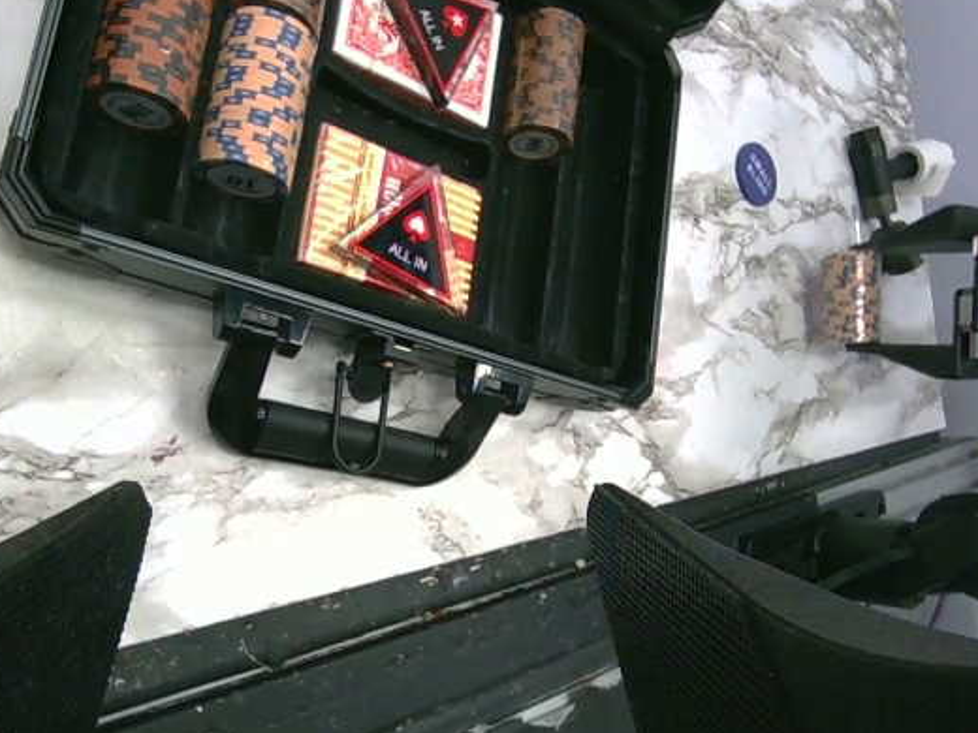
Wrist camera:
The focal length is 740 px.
the black-and-red triangular token seen at (441, 21) offset from the jaw tips along pointing direction = 29.0 cm
fingertip-to-black-and-red triangular token seen at (441, 21) lateral offset = Right 2.7 cm
